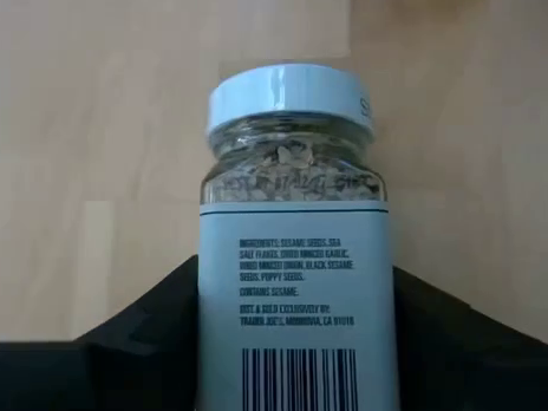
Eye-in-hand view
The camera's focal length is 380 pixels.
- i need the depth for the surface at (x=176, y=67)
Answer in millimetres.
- about 140 millimetres
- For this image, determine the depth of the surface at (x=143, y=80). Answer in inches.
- about 5.5 inches
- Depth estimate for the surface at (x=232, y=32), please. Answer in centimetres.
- about 14.3 centimetres
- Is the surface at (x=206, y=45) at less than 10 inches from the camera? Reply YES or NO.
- YES
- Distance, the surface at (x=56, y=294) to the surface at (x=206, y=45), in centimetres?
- about 10.4 centimetres
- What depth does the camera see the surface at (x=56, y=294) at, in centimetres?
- about 12.3 centimetres
